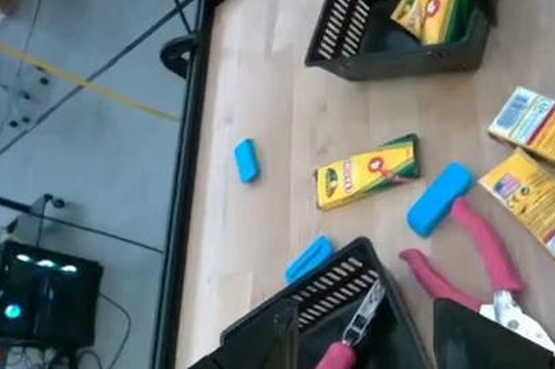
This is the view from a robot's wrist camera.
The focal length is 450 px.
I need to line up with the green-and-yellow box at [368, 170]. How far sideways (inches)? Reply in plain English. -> Measured sideways from the fingers, the position of the green-and-yellow box at [368, 170] is 1 in to the right.
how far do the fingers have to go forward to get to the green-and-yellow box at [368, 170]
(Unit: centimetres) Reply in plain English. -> In the pointing direction, the distance still to close between the jaws and the green-and-yellow box at [368, 170] is 27 cm.
